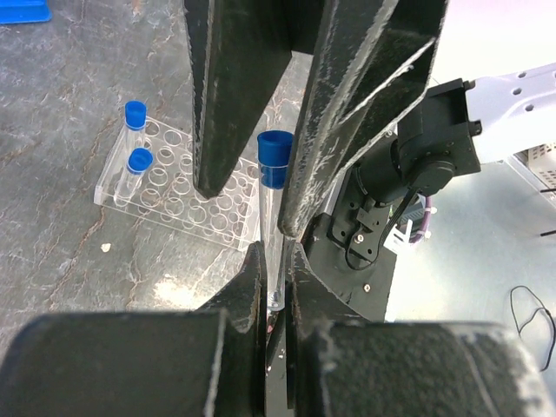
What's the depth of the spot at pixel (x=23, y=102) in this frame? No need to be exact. 27 cm
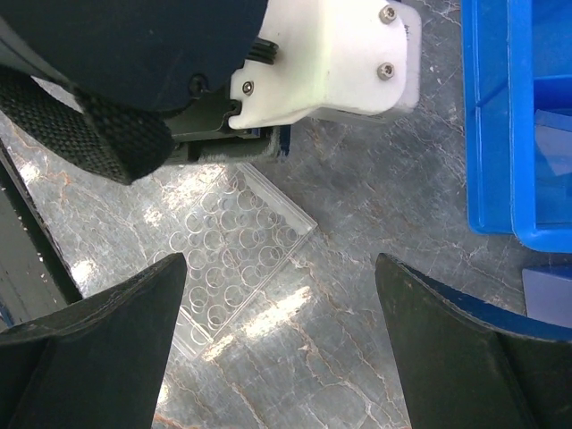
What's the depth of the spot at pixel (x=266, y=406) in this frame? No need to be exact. 27 cm
